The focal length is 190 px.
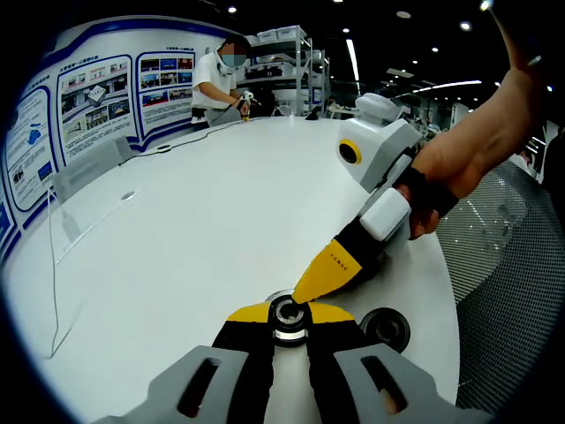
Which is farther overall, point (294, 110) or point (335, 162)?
point (294, 110)

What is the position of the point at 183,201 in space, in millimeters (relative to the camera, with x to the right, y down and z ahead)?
(-180, -26, 288)

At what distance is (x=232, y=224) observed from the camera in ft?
0.77

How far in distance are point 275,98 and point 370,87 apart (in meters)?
4.22

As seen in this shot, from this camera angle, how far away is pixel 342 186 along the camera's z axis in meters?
0.32

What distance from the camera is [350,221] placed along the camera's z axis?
23.7 cm

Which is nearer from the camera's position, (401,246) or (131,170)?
(401,246)

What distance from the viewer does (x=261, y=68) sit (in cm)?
185.8

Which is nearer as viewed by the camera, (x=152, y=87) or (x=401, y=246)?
(x=401, y=246)

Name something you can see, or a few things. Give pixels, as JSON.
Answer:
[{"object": "dark rubber ring", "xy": [290, 314]}]

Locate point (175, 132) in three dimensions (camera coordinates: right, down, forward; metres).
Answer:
(-1.466, -1.099, 1.954)

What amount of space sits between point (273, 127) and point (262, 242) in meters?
0.86

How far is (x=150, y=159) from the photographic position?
1.926ft

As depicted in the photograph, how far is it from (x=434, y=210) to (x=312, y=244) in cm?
13.7

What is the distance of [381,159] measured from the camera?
0.14 meters

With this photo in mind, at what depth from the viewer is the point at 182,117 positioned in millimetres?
1961

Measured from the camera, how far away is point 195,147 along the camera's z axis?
0.65 m

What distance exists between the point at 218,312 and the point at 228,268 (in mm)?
50
